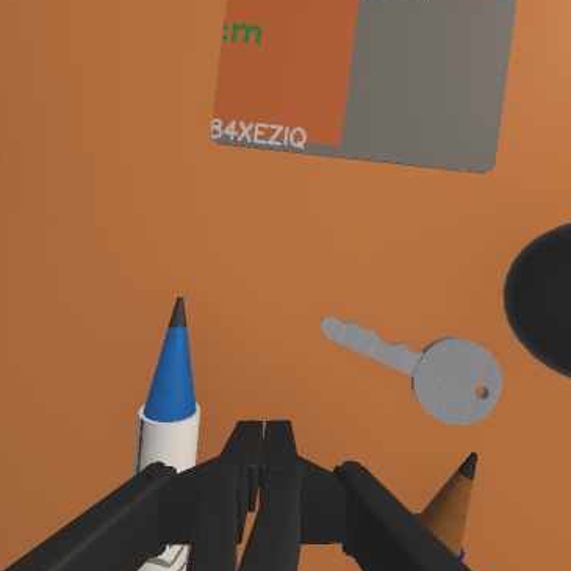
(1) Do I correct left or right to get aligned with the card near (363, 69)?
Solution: Right
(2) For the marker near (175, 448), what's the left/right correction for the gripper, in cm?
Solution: Left by 2.3 cm
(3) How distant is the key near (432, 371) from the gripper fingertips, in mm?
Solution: Roughly 55 mm
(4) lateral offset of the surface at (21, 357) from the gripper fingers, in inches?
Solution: Left by 3.1 in
